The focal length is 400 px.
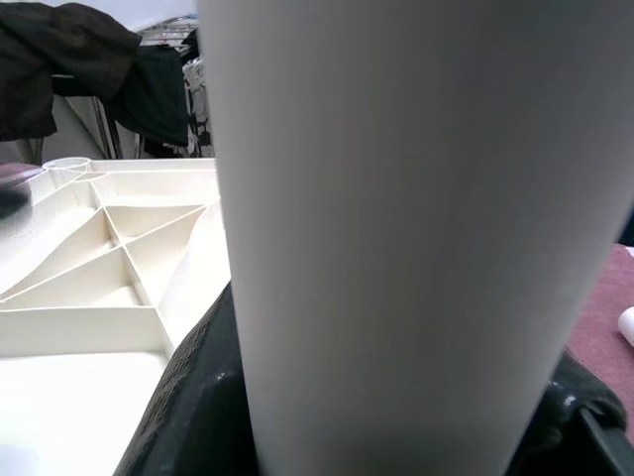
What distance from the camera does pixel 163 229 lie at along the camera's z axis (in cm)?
32.4

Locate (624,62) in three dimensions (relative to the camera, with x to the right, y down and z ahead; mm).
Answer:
(29, -16, 38)

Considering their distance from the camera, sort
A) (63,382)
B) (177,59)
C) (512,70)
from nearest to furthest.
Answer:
(512,70)
(63,382)
(177,59)

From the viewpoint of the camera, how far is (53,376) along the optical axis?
224mm

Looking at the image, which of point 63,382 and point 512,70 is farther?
point 63,382

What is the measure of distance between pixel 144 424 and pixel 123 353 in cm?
21.5

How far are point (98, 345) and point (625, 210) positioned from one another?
0.880 feet

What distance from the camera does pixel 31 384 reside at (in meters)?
0.219

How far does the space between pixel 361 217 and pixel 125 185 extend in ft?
1.615

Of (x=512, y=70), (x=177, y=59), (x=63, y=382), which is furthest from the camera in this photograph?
(x=177, y=59)

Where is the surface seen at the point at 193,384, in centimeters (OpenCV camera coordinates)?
(-1.7, 2.1, 5.5)

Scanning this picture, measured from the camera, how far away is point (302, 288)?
1.96 inches

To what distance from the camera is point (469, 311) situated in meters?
0.048

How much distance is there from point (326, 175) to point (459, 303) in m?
0.022

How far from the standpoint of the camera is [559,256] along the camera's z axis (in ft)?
0.151

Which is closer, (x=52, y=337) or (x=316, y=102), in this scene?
(x=316, y=102)

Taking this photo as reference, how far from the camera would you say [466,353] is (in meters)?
0.051

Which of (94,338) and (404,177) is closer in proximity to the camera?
(404,177)

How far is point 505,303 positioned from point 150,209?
1.241 ft

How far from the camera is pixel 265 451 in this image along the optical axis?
0.205 feet

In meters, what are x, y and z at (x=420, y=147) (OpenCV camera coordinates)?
(0.010, -0.008, 0.040)

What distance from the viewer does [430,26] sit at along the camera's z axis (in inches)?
1.41

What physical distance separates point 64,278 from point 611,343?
14.10 inches
